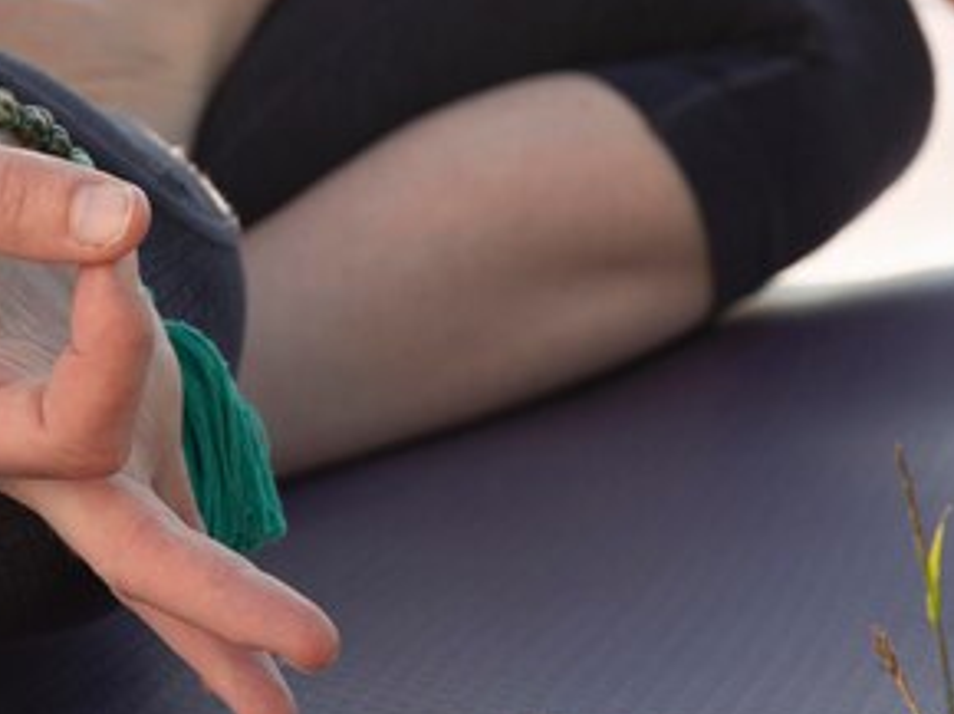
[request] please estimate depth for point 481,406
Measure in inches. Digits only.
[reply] 65
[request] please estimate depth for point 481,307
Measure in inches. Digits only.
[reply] 64
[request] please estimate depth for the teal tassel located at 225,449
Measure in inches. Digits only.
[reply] 48
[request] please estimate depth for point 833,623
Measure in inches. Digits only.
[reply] 57
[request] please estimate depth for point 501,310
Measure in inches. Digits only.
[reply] 64
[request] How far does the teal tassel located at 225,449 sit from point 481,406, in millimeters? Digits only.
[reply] 449
